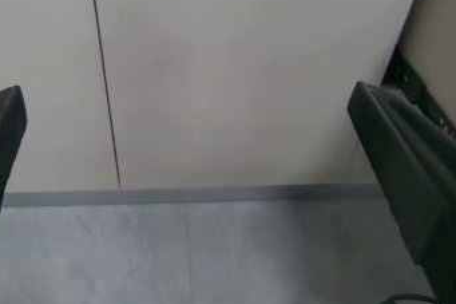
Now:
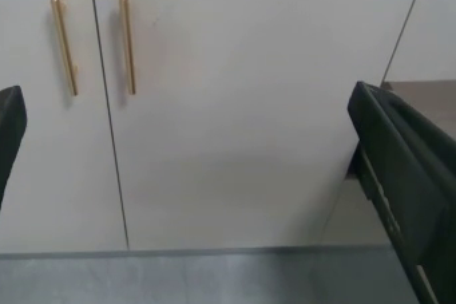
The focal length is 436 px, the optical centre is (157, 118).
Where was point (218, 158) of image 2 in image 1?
[227, 57]
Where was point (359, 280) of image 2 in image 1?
[387, 228]
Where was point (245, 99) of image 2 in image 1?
out of view
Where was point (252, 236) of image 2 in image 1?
[264, 171]
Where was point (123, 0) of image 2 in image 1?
out of view
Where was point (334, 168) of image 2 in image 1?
[366, 74]
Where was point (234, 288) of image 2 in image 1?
[243, 237]
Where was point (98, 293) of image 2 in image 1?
[84, 243]
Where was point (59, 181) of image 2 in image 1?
[34, 89]
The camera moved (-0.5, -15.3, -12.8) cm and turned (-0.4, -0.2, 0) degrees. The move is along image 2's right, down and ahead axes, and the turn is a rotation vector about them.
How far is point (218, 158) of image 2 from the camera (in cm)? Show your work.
Match in image 1: (227, 57)
Lens distortion: small
Without the rotation = (227, 57) rotated by (0.4, 0.2, 0) degrees = (229, 54)
Parallax in y = 54 - 158 = -104 px
Pixels from centre = 54 - 118 = -64 px
Depth = (focal length · move down - pixels from centre · move ahead) / parallax = (436 · (-15.3) - (-64) · (-12.8)) / (-104) = (-6670.8 - 819.2) / (-104) = -7490 / (-104) = 72.0 cm
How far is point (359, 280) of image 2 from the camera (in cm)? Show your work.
Match in image 1: (387, 228)
Lens distortion: small
Without the rotation = (387, 228) rotated by (0.4, 0.2, 0) degrees = (389, 225)
Parallax in y = 225 - 280 = -55 px
Pixels from centre = 225 - 118 = 107 px
Depth = (focal length · move down - pixels from centre · move ahead) / parallax = (436 · (-15.3) - 107 · (-12.8)) / (-55) = (-6670.8 - (-1369.6)) / (-55) = -5301.2 / (-55) = 96.4 cm
